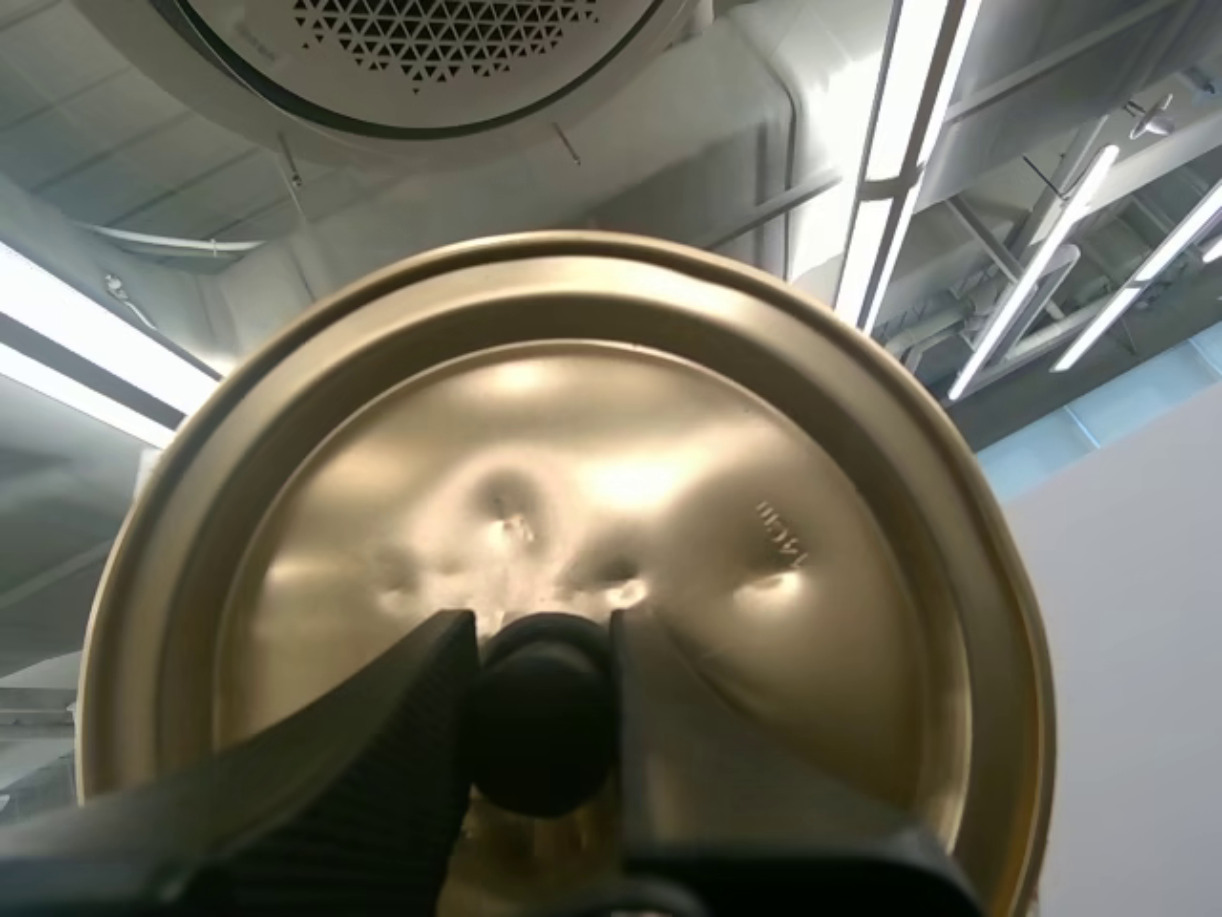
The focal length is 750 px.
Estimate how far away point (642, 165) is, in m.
1.118
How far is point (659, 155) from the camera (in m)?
1.108
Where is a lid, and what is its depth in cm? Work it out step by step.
Position in the image: (592, 425)
Edges: (148, 488), (1034, 604)
Size in pixels = √((1034 − 148)² + (604 − 488)²) = 894 px
Physical size ≈ 16.0 cm
Depth = focal length × physical size ÷ size in pixels = 750 × 16.0 ÷ 894 = 13.4 cm
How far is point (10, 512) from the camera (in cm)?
138.0
